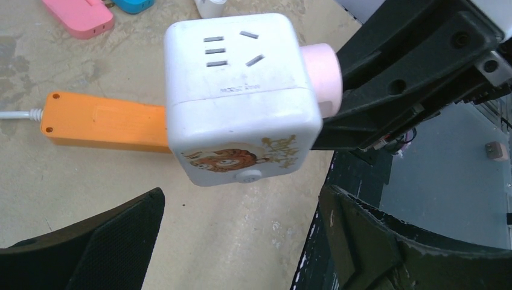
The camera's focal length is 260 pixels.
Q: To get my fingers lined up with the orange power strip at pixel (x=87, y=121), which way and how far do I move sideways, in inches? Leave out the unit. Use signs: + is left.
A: 6.7
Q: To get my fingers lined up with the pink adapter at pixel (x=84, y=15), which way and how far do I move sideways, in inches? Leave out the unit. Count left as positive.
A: 8.0
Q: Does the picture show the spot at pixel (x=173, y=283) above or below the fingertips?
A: below
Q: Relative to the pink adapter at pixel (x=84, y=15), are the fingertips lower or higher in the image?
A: lower
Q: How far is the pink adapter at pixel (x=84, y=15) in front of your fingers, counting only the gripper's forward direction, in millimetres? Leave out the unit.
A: 246
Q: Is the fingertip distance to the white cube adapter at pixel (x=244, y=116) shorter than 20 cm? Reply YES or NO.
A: YES
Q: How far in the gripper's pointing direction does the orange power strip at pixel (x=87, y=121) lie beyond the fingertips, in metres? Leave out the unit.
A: 0.117
